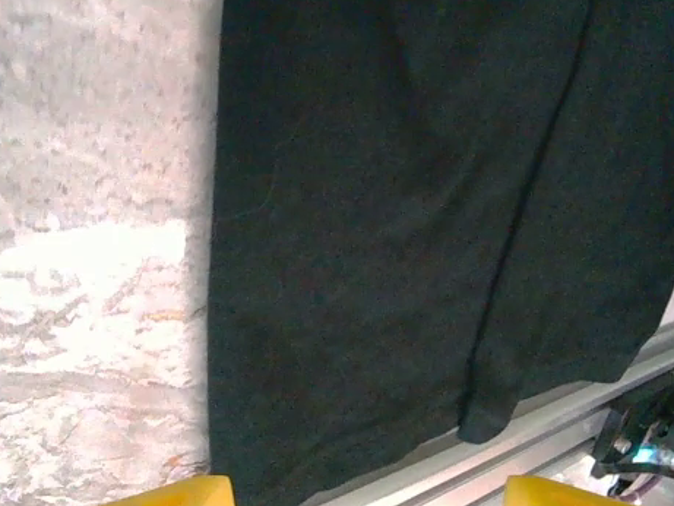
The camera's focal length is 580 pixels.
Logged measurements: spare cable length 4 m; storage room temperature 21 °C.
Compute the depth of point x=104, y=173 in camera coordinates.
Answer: 12.4cm
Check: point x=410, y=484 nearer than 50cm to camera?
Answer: yes
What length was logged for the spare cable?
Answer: 4 m
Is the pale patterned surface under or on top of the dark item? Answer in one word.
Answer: Under
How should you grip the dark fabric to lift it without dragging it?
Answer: Pinch an edge and lift gently
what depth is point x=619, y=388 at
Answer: 36.2cm
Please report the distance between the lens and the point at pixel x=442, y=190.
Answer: 17.8cm
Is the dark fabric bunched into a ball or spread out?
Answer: Mostly spread out, with a few creases
